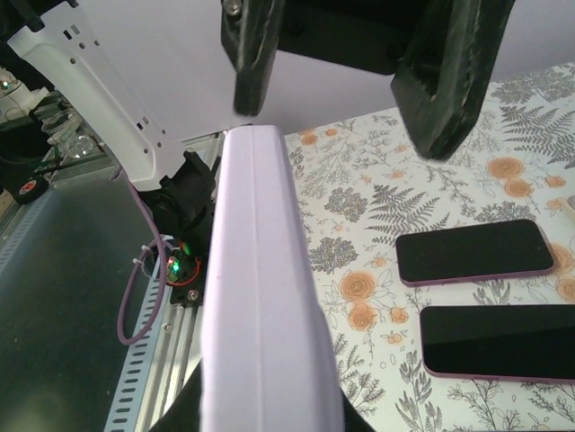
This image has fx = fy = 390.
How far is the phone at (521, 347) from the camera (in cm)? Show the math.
Actual span ≈ 7.0 cm
Edges: (521, 305), (521, 380)
Span in the image = 380 - 305 = 75 px
Depth = focal length × actual span / span in the image = 390 × 7.0 / 75 = 36.4 cm
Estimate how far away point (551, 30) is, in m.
0.61
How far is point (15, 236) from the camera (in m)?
0.79
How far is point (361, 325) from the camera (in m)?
0.41
